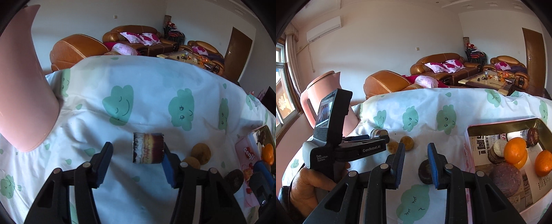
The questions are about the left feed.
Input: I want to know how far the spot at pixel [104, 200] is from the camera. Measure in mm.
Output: 79 millimetres or so.
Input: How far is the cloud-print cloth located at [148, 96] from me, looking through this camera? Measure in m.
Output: Approximately 0.150 metres.
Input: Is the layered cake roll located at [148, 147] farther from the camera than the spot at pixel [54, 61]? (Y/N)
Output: N.
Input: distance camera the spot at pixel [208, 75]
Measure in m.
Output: Maybe 0.144 metres.
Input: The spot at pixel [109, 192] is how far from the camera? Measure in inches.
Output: 3.4 inches.
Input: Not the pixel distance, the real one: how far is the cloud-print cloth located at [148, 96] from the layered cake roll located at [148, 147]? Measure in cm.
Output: approx 8.0 centimetres
